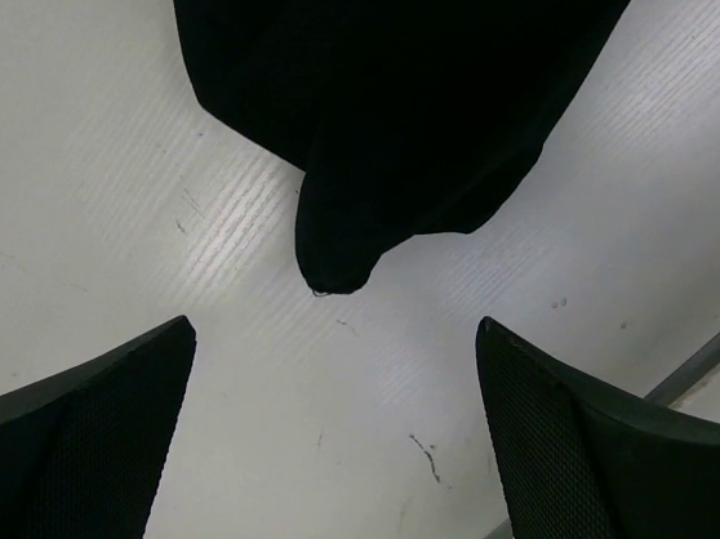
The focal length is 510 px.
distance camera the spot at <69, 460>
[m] 0.08m
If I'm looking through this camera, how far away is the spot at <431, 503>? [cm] 32cm
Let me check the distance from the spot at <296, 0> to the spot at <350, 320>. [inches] 6in
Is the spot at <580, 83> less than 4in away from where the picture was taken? No
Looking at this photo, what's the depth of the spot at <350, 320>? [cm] 28cm
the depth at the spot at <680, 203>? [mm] 265mm
